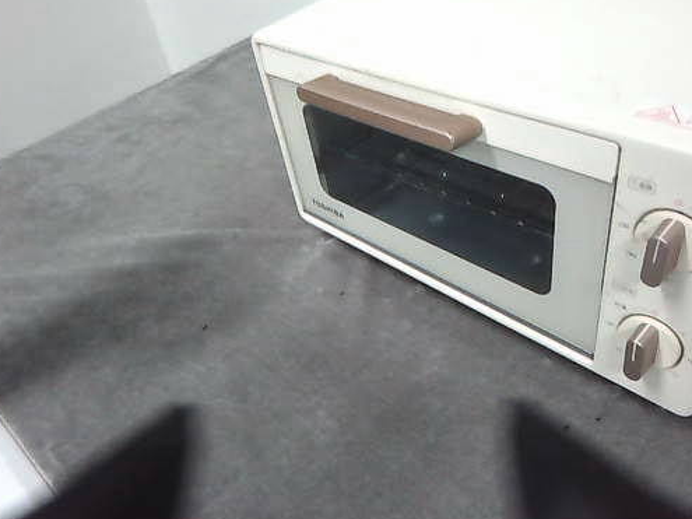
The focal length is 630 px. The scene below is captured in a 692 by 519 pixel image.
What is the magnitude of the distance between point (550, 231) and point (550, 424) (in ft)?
0.44

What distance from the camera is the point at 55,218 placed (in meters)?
0.71

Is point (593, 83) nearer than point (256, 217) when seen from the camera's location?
Yes

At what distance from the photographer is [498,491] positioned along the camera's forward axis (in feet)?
1.28

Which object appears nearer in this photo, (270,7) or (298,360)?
(298,360)

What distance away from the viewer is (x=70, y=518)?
0.263 ft

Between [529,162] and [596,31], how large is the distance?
0.10 meters

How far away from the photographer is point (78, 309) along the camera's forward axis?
23.01 inches

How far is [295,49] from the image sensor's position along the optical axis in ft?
1.48

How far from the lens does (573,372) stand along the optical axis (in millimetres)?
446

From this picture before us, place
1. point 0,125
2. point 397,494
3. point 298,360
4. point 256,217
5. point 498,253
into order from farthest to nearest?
point 0,125 → point 256,217 → point 298,360 → point 498,253 → point 397,494

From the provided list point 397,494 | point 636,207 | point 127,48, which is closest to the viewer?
point 636,207

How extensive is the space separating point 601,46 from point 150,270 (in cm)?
43.7

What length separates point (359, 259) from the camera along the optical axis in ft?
1.89

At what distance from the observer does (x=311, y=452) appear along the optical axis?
431mm

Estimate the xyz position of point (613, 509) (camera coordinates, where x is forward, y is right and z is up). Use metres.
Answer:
(0.080, 0.034, -0.032)

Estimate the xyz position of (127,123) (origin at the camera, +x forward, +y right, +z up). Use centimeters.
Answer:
(85.7, -29.4, 18.3)

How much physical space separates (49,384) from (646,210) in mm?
460

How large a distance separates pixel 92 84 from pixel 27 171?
0.80 m

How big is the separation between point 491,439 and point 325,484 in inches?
4.48

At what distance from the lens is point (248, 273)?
0.58 meters

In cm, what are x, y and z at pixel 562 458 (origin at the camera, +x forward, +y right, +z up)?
(9.5, 3.3, -3.0)
